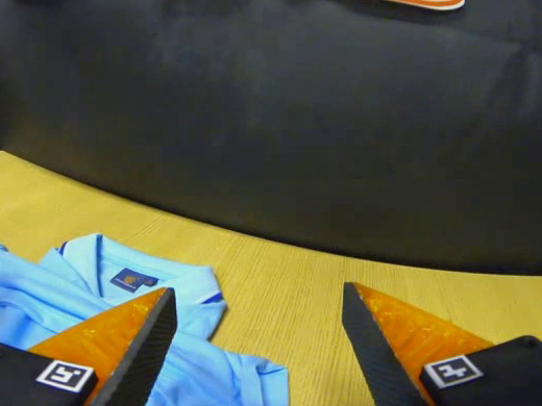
Of the spot at 365,350 and the spot at 235,124, the shallower in depth is the spot at 365,350.
The spot at 96,336 lies at roughly 98 mm from the camera.
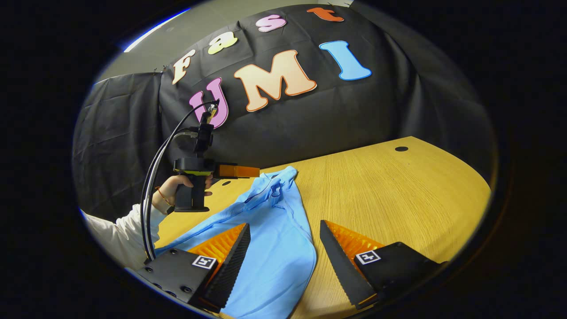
Of the spot at 322,117 and the shirt at 274,248, the shallower in depth is the shirt at 274,248.
The spot at 270,164 lies at roughly 754 mm from the camera.
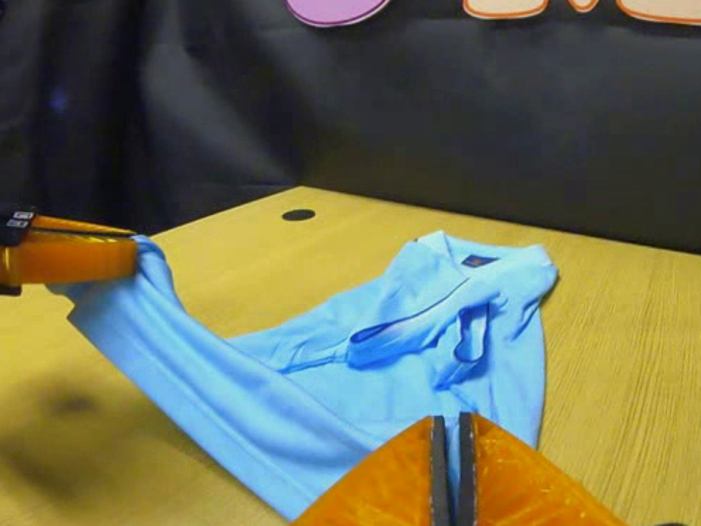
Of the spot at 181,202 and the spot at 614,461, the shallower in depth is the spot at 614,461.
The spot at 280,499 lies at roughly 213 mm from the camera.
